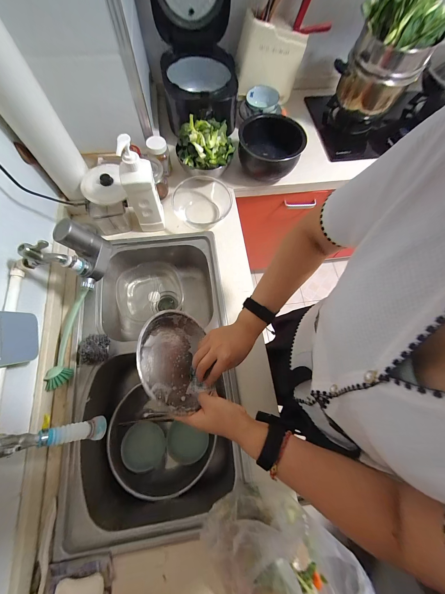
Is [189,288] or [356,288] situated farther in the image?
[189,288]

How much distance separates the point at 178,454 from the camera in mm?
655

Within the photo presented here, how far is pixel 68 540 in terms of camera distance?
460 millimetres

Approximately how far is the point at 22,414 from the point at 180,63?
3.874ft

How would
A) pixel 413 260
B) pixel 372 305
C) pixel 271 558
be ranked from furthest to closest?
pixel 271 558 → pixel 372 305 → pixel 413 260

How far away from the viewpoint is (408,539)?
0.244 metres

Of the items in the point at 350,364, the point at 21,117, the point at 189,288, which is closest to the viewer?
the point at 350,364

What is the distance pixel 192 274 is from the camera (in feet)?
2.876

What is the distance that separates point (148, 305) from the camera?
2.732 feet

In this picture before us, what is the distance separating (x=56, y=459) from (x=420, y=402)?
70.7 cm

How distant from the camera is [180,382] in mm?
428

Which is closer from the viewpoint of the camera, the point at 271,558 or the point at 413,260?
the point at 413,260

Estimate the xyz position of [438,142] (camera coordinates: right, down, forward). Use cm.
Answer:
(19.3, -13.8, 20.0)

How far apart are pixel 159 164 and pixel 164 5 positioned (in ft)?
1.703

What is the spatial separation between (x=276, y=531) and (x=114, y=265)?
79.2 centimetres

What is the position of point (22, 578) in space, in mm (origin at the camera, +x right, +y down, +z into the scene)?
(-386, 544, 435)

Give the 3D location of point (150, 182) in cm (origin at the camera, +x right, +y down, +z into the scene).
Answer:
(-18.5, -29.4, 57.7)

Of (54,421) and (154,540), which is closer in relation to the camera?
(154,540)

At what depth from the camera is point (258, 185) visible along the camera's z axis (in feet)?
2.717

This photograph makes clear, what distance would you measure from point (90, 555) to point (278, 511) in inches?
15.90

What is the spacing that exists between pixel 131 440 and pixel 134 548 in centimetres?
21.1

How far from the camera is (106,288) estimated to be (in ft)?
2.566

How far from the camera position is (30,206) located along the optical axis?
1.971ft
